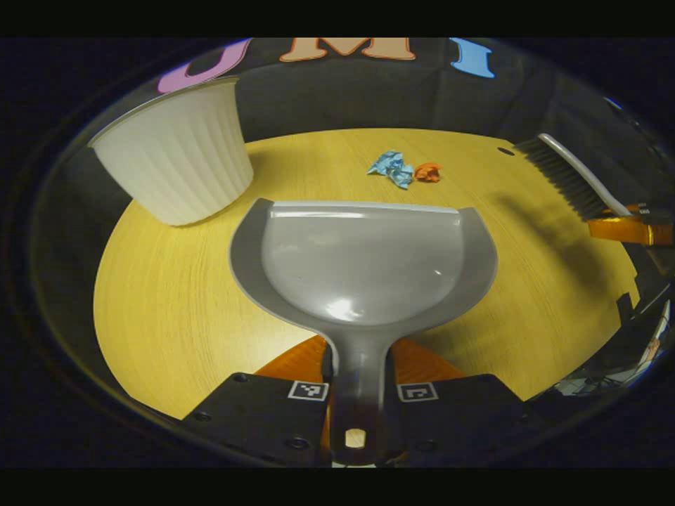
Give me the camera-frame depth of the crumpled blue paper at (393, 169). 23.2 centimeters
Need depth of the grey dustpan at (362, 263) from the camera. 16.3 centimeters
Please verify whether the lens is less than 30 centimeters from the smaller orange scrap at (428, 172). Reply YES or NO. YES
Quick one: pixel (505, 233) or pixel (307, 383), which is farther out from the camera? Pixel (505, 233)
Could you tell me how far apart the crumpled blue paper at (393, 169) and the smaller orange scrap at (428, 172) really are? 4.3 centimeters
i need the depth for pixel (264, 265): 16.7 centimeters
